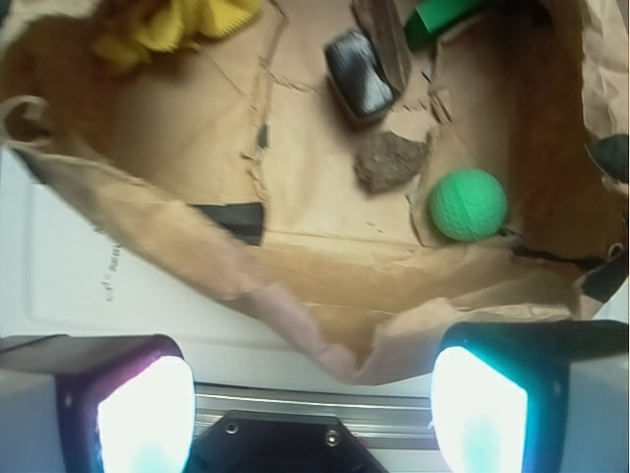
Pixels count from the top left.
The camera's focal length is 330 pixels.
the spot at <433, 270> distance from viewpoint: 190 mm
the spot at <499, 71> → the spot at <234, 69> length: 165 mm
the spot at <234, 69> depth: 189 mm
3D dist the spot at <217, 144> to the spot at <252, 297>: 136 mm
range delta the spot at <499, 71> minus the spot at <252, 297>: 114 mm
